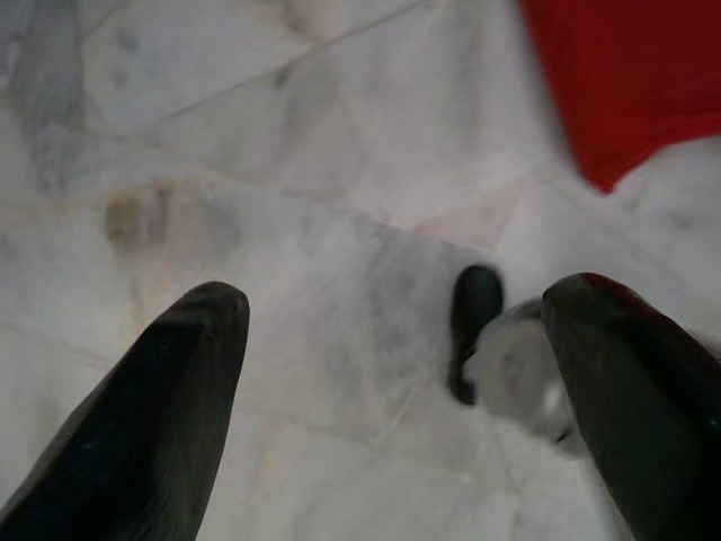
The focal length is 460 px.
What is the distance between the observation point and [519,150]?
59.9 cm

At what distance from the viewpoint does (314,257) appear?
2.048 feet

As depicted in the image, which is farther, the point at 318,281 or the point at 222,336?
the point at 318,281

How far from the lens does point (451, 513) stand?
0.620 meters

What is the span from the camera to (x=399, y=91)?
60.8 cm

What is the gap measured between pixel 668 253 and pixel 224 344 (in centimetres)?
66.6

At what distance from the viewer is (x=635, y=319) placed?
0.244ft

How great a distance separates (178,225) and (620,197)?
0.595m

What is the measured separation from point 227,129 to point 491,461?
57.4 cm

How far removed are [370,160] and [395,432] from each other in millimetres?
371

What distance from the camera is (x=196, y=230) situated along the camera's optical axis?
634mm

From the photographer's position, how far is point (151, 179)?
0.633 metres

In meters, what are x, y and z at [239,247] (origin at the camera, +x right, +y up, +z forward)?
(-0.169, 0.030, 0.631)

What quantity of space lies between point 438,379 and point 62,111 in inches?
25.16

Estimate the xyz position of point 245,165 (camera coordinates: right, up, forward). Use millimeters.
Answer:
(-159, 142, 624)

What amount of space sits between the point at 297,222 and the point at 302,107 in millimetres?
155

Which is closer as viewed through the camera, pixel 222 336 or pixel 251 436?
pixel 222 336

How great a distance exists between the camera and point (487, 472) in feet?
2.001

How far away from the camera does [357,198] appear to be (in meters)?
0.617

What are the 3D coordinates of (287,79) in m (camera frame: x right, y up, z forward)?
(-0.100, 0.257, 0.616)

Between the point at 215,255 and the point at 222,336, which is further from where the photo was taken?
the point at 215,255
